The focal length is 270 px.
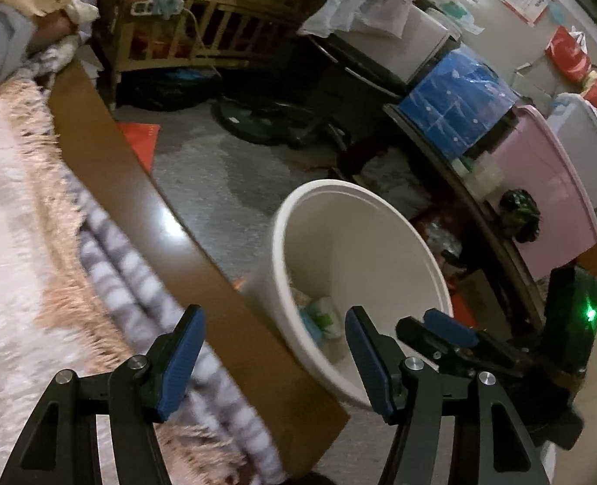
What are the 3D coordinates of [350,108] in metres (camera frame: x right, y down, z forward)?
(0.258, -0.642, 1.157)

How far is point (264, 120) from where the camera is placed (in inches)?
43.05

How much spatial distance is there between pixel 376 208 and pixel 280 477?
33.1cm

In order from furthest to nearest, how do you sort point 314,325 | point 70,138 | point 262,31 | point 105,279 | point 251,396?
point 262,31 → point 314,325 → point 70,138 → point 251,396 → point 105,279

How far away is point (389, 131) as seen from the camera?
876 millimetres

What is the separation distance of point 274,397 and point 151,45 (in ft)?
3.316

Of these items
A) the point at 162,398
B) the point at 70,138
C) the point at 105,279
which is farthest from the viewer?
the point at 70,138

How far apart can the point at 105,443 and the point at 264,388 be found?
10.8cm

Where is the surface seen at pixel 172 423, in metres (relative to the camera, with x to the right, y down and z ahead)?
(-0.063, 0.095, 0.104)

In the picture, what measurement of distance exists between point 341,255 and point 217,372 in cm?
31.8

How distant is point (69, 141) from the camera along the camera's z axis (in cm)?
16.6

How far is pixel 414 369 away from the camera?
73 mm

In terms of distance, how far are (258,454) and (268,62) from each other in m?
1.352

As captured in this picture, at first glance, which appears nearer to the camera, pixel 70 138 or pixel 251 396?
pixel 251 396

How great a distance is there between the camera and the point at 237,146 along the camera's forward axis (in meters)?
0.981

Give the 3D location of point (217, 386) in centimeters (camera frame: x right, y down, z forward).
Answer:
(-4.4, 8.1, 13.0)

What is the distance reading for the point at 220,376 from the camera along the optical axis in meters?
0.135

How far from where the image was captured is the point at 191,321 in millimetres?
98

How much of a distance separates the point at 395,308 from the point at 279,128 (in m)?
0.979

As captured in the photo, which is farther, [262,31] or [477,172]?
[262,31]

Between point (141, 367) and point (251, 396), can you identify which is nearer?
point (141, 367)

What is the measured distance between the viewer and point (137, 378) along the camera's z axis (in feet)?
0.203

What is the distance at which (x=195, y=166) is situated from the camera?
2.711 ft
